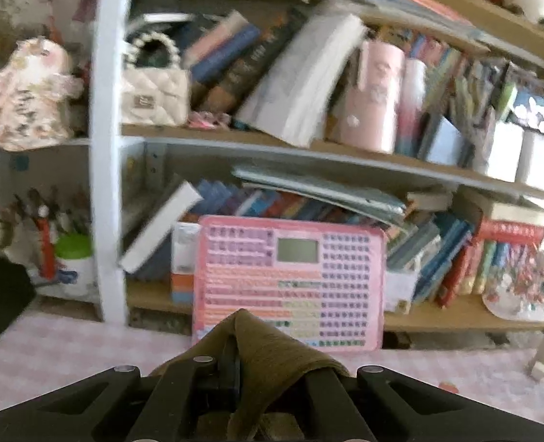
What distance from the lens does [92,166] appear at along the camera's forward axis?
482 millimetres

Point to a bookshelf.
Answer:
[300, 149]

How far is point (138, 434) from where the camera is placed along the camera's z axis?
0.057m

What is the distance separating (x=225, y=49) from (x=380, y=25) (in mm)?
250

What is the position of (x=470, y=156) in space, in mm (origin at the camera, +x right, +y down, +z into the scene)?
(317, -109, 512)

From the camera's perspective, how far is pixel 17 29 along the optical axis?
538 millimetres

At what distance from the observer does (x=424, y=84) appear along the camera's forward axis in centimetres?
52.1

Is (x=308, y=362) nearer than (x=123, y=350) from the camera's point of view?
Yes

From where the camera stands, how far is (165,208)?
52.0 centimetres

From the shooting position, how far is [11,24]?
526 mm

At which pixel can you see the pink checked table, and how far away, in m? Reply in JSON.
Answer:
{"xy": [67, 347], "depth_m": 0.476}

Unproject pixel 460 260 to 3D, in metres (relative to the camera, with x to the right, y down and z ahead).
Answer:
(0.369, 0.070, 0.638)

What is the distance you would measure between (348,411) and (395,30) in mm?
598

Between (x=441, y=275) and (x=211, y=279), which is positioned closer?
(x=211, y=279)

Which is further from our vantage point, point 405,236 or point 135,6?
point 405,236

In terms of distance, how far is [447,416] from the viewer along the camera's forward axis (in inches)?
2.46

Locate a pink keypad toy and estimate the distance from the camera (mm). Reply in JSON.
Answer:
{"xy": [290, 284], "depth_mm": 560}

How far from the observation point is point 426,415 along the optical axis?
6.4 cm

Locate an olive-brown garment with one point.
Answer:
(266,357)

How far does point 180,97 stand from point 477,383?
0.657 metres

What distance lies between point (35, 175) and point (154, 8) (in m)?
0.559
